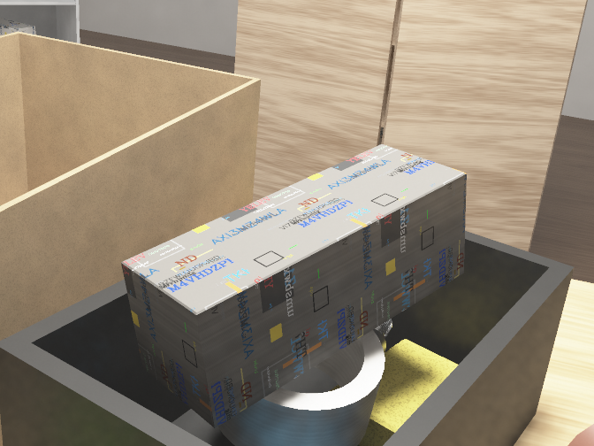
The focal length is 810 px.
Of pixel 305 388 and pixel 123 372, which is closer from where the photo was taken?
pixel 123 372

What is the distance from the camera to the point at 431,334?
603mm

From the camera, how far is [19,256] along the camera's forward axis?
44.9cm

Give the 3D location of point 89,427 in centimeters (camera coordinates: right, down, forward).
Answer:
(-9.7, 9.5, 37.8)

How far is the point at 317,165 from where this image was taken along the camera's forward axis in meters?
1.673

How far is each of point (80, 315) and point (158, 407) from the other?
0.114 m

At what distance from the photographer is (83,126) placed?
79.0cm

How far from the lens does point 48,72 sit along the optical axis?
0.782 metres

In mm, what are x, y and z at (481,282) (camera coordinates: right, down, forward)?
(128, 41, 567)

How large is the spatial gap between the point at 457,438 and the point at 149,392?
196mm

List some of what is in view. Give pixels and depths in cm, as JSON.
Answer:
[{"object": "box", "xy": [294, 277], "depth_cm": 41.4}]

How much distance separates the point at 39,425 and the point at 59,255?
0.116 m

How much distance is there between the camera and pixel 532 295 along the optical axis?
1.636 feet

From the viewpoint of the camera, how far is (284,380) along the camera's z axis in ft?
1.425

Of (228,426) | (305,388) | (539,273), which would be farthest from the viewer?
(305,388)

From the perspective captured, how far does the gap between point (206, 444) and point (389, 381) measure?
0.219 metres

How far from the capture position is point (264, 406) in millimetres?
447

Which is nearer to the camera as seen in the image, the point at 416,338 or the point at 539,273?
the point at 539,273
